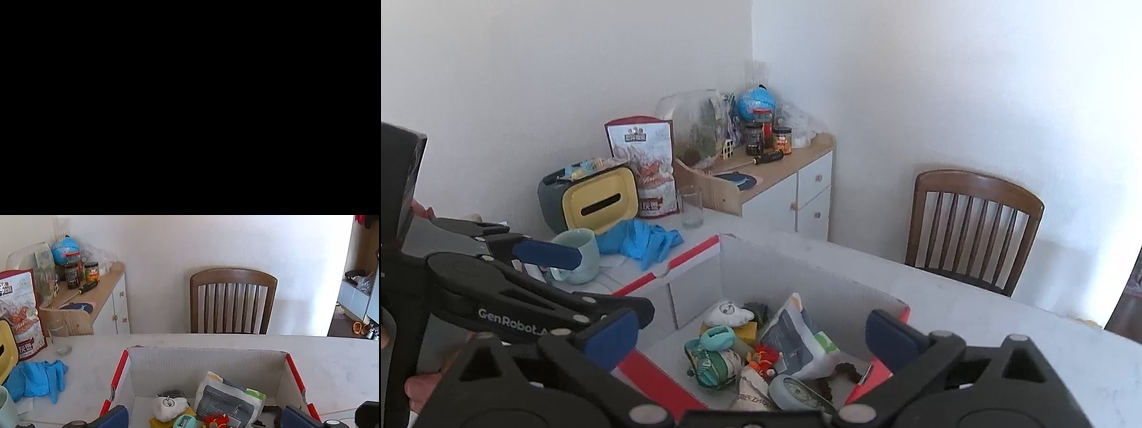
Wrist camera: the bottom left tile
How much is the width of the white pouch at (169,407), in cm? 5.2 cm
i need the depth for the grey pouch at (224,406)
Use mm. 370 mm
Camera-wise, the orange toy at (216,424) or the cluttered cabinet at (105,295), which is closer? the orange toy
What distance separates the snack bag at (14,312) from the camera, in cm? 44.7 cm
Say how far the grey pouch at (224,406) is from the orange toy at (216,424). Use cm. 3.3 cm
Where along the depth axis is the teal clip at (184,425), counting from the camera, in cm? 32.0 cm
